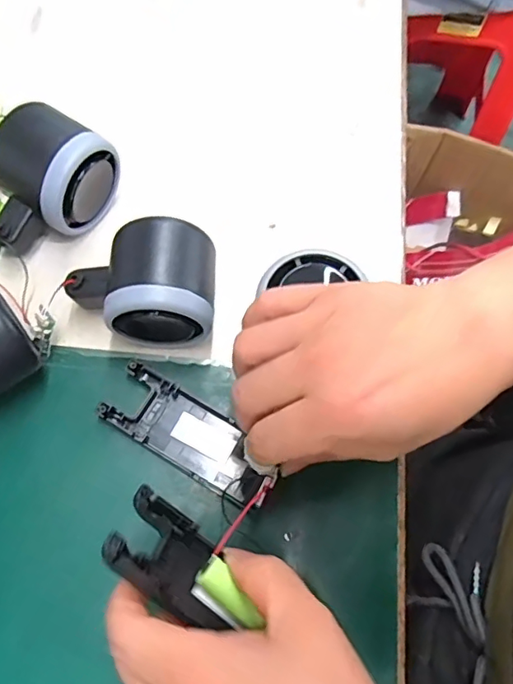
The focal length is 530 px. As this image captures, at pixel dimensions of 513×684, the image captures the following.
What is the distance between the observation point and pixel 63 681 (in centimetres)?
24.5

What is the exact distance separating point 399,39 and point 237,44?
116 mm

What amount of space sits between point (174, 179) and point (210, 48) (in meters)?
0.10

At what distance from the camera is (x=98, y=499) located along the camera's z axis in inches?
11.16

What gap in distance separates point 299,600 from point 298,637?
0.049ft

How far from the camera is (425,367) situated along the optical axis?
20.4 centimetres

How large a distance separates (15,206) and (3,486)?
0.16 m

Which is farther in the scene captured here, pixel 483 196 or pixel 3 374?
pixel 483 196

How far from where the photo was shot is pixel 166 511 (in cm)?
22.4

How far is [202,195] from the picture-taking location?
0.41 m

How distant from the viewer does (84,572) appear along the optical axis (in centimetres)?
27.0

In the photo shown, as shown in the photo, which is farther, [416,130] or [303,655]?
[416,130]

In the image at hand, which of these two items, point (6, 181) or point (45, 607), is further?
point (6, 181)

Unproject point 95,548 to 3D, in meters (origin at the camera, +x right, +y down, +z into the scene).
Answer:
(-0.089, 0.115, 0.275)

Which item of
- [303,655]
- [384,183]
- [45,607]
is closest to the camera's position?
[303,655]

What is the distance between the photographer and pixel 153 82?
408mm

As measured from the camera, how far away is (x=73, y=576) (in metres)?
0.27

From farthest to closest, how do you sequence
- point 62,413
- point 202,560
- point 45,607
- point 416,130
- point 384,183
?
point 416,130 → point 384,183 → point 62,413 → point 45,607 → point 202,560

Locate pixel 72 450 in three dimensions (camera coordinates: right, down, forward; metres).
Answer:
(-0.107, 0.063, 0.290)

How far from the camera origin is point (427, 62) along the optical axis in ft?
4.38

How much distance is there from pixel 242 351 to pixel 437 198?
746 millimetres

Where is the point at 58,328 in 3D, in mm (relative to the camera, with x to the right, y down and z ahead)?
(-120, -7, 310)

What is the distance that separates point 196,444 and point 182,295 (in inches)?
3.30
